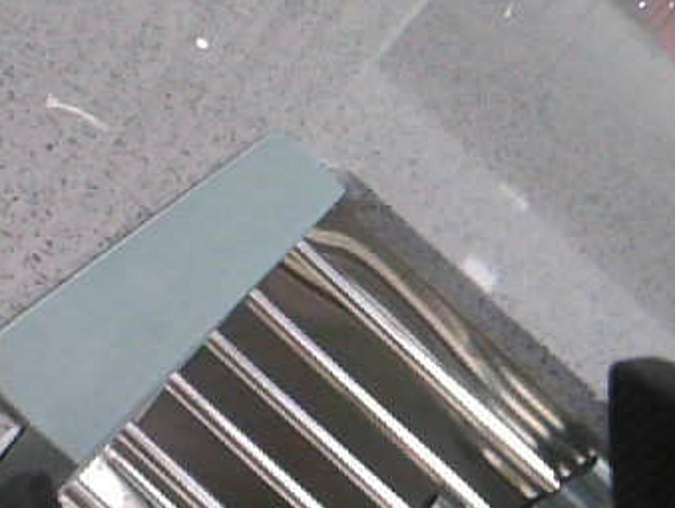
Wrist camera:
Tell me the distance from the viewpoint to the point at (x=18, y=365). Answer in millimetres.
approximately 233mm

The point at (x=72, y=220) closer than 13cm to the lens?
no

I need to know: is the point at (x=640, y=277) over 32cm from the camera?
yes

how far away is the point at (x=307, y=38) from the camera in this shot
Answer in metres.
approximately 0.463m

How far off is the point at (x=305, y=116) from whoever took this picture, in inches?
approximately 16.4in

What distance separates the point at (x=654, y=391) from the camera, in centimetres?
approximately 10.7cm

